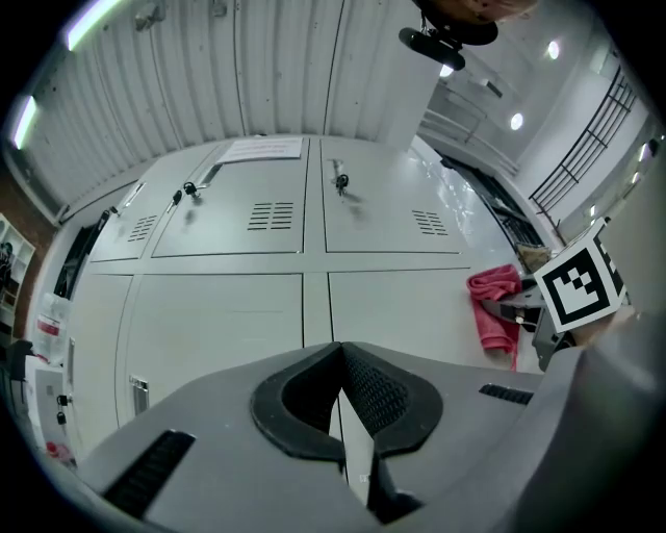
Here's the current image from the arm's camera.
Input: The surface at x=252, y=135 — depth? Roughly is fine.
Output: The depth is 108 centimeters.
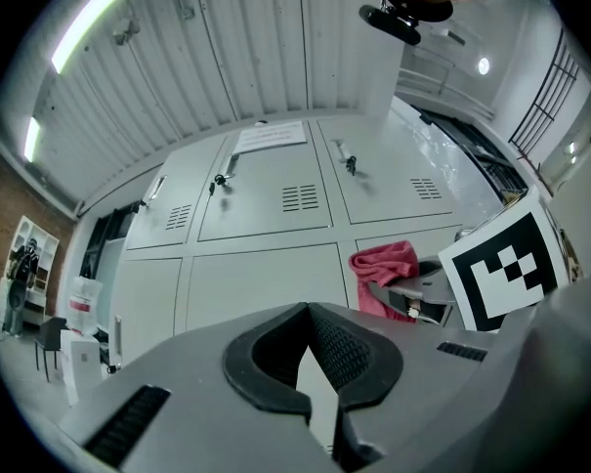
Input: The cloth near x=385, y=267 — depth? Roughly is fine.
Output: The depth is 14 centimeters.
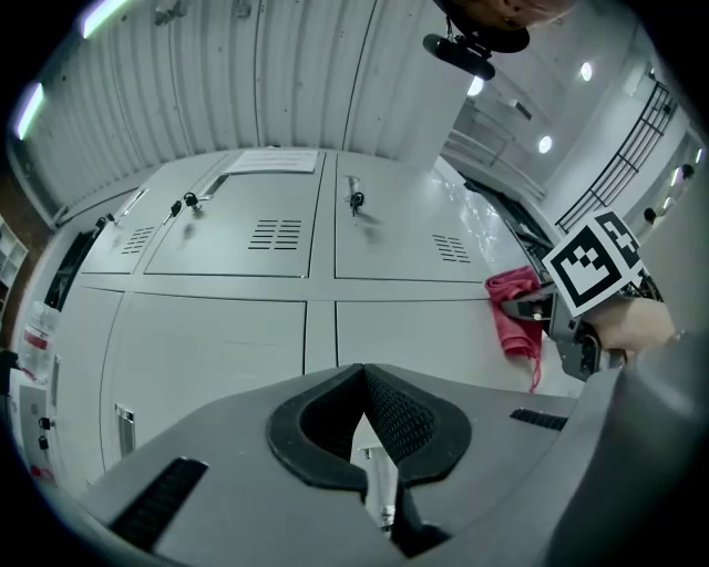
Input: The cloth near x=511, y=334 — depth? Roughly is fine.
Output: The depth is 18 centimeters.
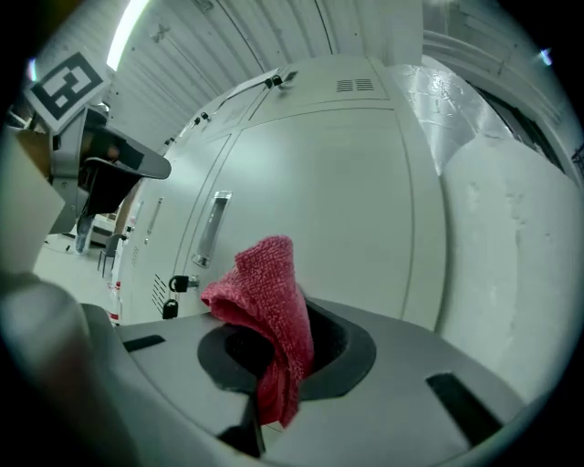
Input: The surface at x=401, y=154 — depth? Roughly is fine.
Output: The depth is 11 centimeters.
